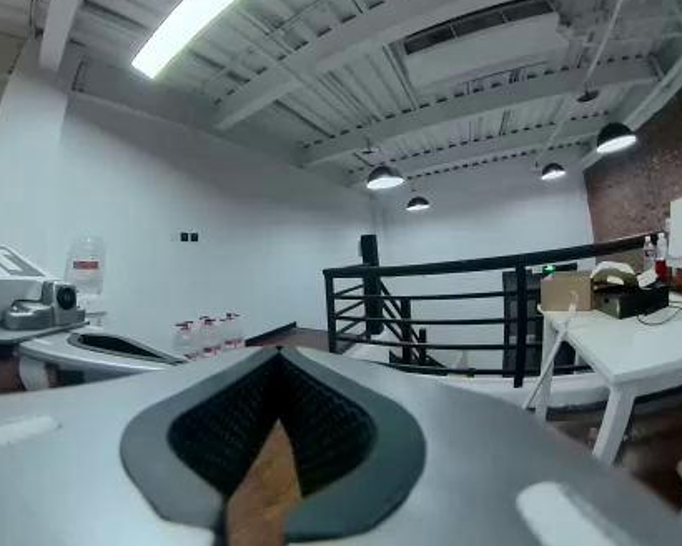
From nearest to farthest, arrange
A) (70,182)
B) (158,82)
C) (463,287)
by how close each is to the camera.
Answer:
(70,182), (158,82), (463,287)

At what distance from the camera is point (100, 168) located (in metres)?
1.406

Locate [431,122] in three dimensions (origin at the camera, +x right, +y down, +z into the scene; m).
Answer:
(1.355, -2.009, 3.118)

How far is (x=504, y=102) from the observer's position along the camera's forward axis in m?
2.655

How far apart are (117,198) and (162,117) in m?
1.026

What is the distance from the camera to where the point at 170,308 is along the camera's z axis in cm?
216.6

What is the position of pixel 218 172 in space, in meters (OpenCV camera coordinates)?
(-1.441, -1.184, 2.585)

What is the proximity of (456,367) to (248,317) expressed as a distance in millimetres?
4190

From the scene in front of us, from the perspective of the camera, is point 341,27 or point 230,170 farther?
point 230,170

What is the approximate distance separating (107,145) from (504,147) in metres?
6.285

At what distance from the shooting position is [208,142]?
94.57 inches

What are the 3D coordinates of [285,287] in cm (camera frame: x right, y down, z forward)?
(-83.5, 22.9, 379.0)

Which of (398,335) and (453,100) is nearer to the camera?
(453,100)

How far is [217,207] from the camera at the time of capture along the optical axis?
8.583ft

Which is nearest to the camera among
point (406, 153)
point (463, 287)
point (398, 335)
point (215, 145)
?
point (215, 145)

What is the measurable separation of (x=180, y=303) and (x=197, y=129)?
199.2 cm

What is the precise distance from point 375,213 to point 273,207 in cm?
445.7

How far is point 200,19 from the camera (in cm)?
76.4

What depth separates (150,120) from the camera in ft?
5.678

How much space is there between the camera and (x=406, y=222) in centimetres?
719.2

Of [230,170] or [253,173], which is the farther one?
[253,173]

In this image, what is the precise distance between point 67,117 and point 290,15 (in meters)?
2.127

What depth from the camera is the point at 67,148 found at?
3.630ft
